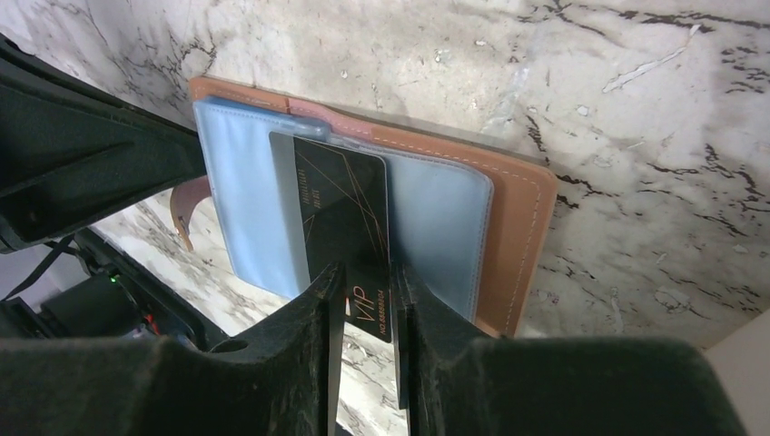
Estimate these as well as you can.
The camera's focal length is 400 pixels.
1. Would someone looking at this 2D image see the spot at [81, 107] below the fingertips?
no
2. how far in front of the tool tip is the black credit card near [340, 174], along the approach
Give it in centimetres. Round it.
approx. 2 cm
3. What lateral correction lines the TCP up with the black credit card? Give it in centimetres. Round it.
1 cm to the left
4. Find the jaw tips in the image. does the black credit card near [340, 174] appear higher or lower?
higher
